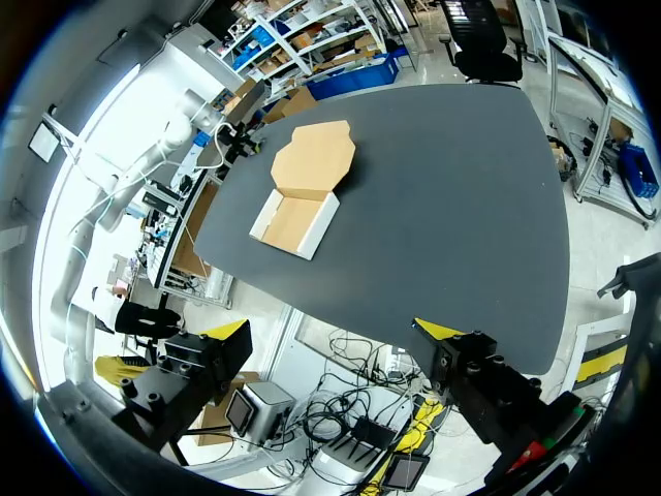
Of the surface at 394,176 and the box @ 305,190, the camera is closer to the surface at 394,176.
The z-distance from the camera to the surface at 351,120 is 574 millimeters.
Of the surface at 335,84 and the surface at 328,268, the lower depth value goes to the surface at 328,268.
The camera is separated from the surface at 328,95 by 2292 millimeters.
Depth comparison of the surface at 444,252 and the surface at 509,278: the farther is the surface at 444,252.
